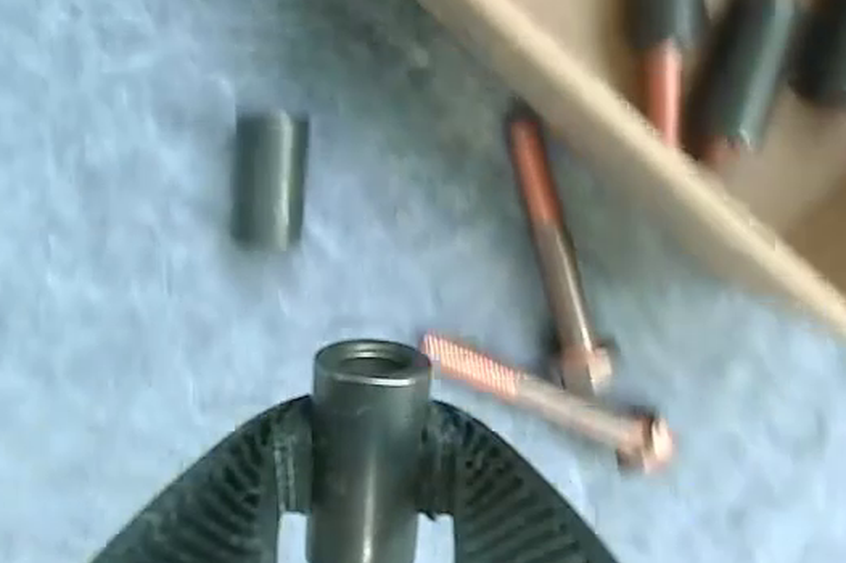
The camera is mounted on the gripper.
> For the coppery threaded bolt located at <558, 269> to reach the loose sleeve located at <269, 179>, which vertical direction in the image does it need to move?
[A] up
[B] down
A
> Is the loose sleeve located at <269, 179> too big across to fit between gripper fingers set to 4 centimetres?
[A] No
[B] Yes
A
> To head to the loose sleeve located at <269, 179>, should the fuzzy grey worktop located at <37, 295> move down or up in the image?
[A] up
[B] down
A
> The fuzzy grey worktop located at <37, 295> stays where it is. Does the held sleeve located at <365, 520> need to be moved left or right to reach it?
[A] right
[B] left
B
